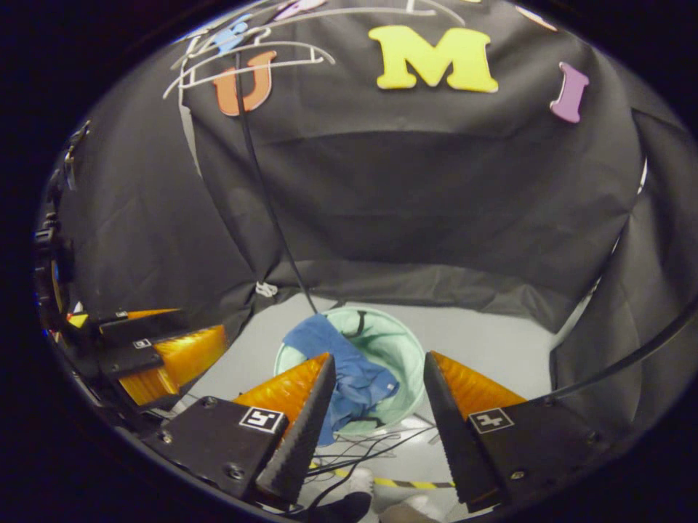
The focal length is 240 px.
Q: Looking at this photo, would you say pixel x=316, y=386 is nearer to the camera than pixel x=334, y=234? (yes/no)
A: Yes.
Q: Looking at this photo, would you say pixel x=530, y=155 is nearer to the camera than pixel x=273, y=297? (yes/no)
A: Yes.
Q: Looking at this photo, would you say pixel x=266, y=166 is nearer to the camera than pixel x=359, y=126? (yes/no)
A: No.
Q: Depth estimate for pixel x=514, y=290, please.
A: 90.2cm.
